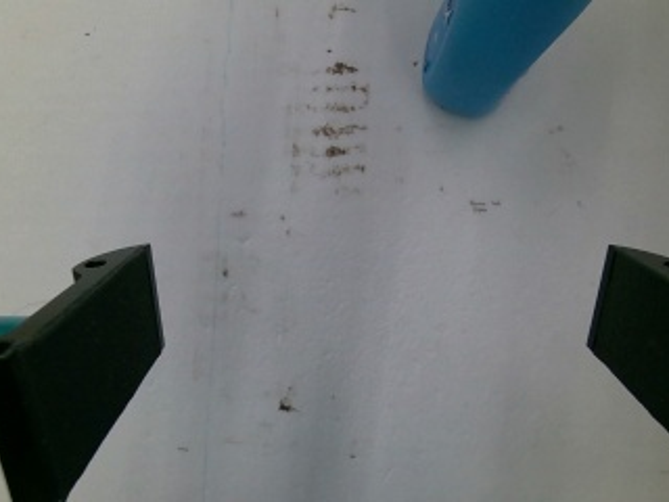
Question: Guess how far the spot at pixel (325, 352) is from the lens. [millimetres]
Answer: 236 mm

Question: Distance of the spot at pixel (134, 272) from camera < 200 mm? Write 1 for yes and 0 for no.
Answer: 1

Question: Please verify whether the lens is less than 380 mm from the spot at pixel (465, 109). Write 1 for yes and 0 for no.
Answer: 1

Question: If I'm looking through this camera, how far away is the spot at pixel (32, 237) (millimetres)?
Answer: 243 mm

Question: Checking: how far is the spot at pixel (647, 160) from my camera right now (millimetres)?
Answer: 238 mm

